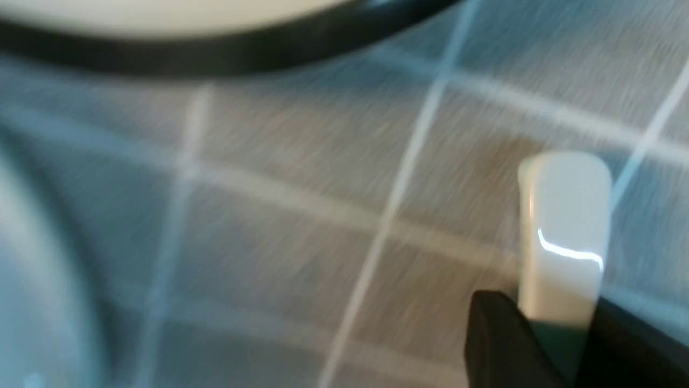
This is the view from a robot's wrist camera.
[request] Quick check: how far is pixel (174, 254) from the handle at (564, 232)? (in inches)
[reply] 4 in
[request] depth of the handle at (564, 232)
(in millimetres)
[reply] 102 mm
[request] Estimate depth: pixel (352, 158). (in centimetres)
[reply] 11 cm
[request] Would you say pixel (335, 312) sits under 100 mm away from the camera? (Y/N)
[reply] N
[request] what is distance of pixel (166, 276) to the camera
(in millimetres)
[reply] 128 mm
